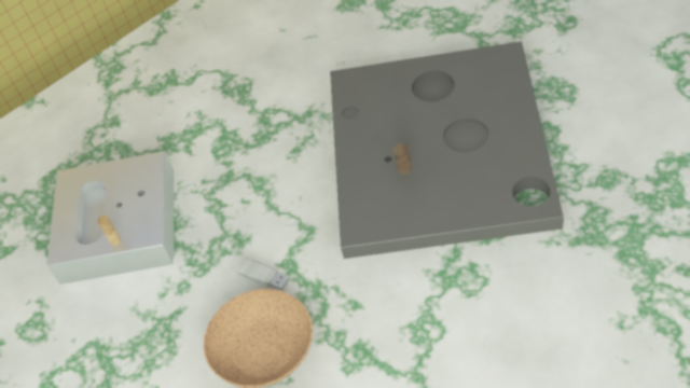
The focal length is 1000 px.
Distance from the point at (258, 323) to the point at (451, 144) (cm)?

23

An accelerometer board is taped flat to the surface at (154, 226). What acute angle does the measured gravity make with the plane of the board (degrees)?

90

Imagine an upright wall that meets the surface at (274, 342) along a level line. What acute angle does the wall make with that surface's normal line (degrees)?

0

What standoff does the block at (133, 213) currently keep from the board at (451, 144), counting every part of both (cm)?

15

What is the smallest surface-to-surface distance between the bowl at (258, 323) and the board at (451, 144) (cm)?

6

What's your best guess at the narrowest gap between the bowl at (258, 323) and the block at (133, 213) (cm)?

8

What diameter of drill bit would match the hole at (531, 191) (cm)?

3

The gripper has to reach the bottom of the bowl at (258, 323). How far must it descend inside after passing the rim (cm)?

2

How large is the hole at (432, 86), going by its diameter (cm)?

4

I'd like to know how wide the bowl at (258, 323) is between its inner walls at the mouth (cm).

8

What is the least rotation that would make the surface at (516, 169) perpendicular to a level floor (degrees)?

90

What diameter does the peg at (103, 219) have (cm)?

1

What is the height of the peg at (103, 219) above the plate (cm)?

3

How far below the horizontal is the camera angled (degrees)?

51

